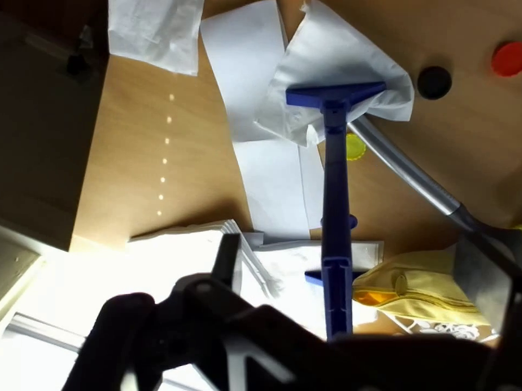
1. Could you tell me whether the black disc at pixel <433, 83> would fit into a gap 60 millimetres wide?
Yep
